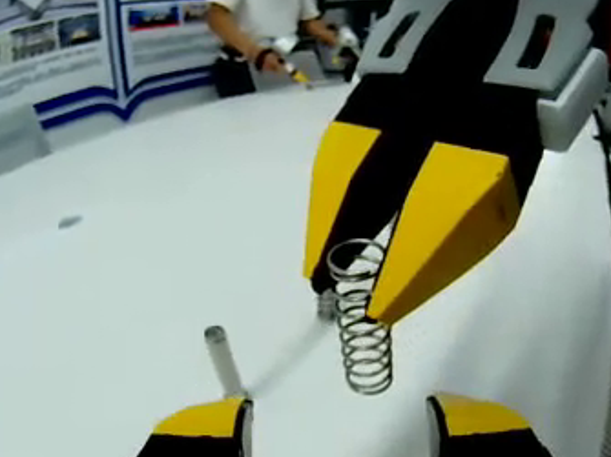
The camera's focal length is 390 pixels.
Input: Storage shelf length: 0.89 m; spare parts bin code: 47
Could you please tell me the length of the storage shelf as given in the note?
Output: 0.89 m
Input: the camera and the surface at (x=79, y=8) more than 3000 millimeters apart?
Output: no
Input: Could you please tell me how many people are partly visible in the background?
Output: One person
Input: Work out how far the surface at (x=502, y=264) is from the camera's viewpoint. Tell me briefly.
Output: It's 316 millimeters away.
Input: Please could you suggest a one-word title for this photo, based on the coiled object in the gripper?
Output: Spring
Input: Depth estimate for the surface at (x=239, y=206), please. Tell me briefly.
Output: 466 millimeters or so.
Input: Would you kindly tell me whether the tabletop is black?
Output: No, the tabletop is white.
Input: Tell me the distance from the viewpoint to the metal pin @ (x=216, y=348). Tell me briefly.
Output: The camera is 186 millimeters from the metal pin @ (x=216, y=348).
